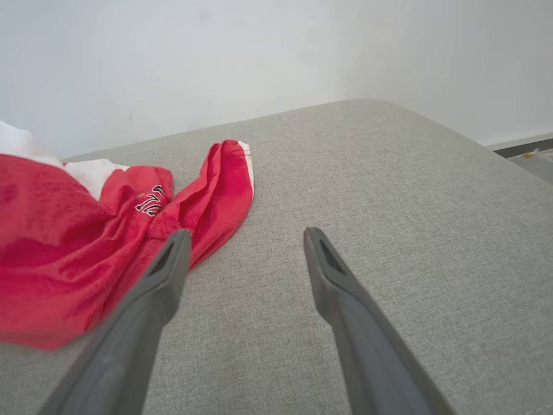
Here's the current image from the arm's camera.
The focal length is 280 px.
Q: Need the farther of the point at (310, 168) and the garment located at (19, 242) from the camera.
A: Looks like the point at (310, 168).
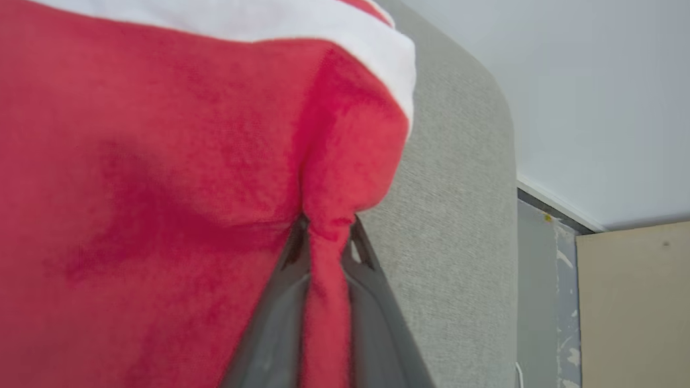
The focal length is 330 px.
Q: Need the farther of the point at (408, 191) and the point at (501, 51) from the camera.
A: Looks like the point at (501, 51).
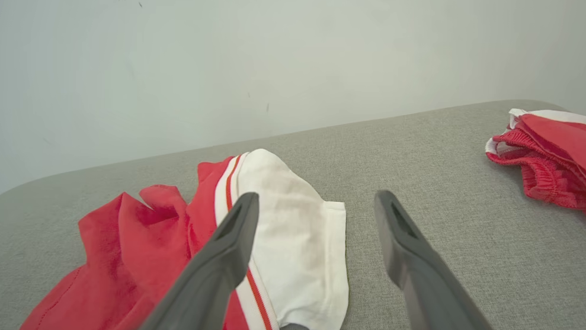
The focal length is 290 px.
Q: Need the farther of the point at (548, 194) and the point at (115, 144) from the camera.
A: Looks like the point at (115, 144).
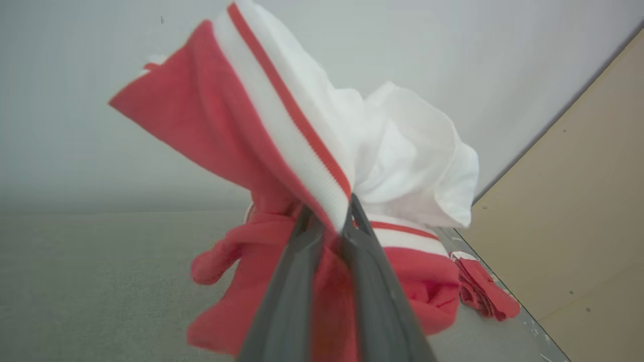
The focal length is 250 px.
Q: Need the farther of the point at (180, 31) and the tan board located at (578, 211) from the camera.
A: Looks like the tan board located at (578, 211).
